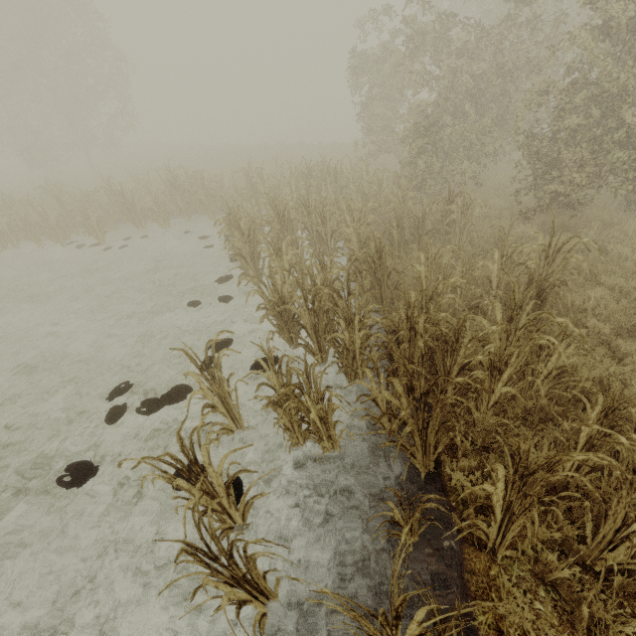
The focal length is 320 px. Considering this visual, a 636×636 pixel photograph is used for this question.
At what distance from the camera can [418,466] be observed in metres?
3.57

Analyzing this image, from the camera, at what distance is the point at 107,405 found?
5.88 metres

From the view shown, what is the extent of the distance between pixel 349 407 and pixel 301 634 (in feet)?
8.55

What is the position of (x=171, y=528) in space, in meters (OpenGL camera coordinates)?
(-1.85, -2.66, -4.02)

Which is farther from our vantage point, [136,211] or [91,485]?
[136,211]

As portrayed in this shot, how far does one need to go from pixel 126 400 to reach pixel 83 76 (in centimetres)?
2662

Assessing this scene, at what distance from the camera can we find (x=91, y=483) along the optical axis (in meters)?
4.69

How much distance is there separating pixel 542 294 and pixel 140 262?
37.5ft

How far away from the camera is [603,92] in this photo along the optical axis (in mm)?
6469

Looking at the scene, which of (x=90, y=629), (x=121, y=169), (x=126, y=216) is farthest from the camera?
(x=121, y=169)

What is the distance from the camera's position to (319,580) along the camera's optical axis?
328 centimetres

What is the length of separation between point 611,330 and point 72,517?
835cm

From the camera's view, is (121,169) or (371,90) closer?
(371,90)

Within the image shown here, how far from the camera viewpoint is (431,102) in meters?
9.60

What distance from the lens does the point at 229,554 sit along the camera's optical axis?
7.86ft

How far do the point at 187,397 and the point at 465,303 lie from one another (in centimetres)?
552

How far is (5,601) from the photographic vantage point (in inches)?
144

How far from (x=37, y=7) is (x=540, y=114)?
2931 centimetres

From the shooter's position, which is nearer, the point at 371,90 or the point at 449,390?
the point at 449,390

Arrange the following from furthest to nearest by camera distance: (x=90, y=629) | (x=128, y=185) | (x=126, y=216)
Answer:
(x=128, y=185)
(x=126, y=216)
(x=90, y=629)

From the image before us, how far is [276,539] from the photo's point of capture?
3693 mm

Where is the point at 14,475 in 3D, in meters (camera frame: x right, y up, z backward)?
(-4.72, -2.45, -4.95)

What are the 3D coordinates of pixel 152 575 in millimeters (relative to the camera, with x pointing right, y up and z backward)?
(-1895, -2954, -3643)
